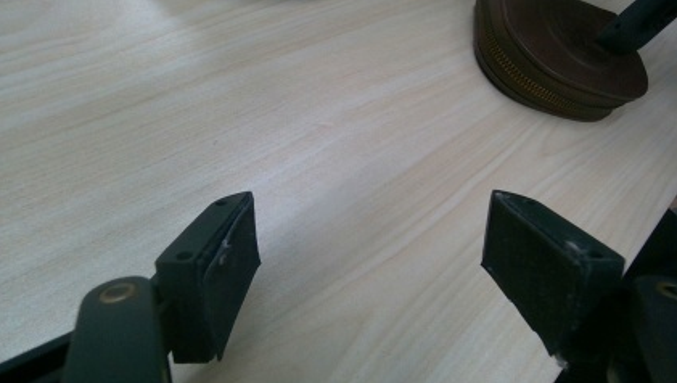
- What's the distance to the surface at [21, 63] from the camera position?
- About 134mm.
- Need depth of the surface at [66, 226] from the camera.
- Maybe 118mm.
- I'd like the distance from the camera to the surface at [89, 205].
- 123mm or so.
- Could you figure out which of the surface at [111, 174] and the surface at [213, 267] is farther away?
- It would be the surface at [111, 174].
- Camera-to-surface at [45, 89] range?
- The camera is 133mm from the surface at [45, 89].
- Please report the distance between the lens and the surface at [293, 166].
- I'd estimate 151mm.
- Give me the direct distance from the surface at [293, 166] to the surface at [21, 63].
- Approximately 111mm.
